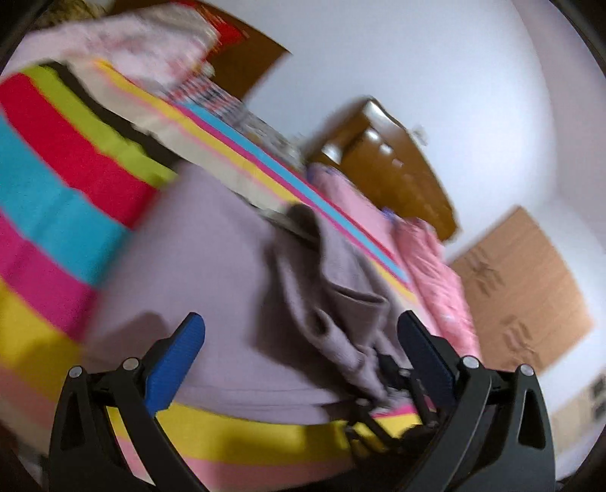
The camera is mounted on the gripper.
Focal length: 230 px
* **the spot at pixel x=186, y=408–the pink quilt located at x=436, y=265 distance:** 57.1 inches
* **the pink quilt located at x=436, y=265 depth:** 49.3 inches
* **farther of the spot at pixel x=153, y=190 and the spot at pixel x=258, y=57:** The spot at pixel x=258, y=57
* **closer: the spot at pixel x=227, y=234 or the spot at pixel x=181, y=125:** The spot at pixel x=227, y=234
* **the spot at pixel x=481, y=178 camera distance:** 72.0 inches
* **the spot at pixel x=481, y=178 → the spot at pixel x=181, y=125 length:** 104.3 inches
